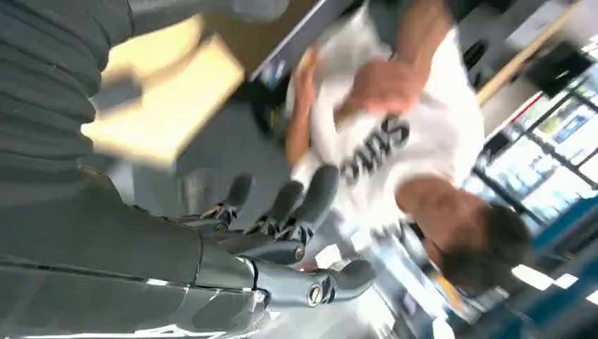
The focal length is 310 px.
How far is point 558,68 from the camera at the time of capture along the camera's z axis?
2.33 metres

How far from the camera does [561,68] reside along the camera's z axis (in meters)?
2.32

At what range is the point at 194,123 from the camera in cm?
61.1

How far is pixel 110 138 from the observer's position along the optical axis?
50.8 centimetres
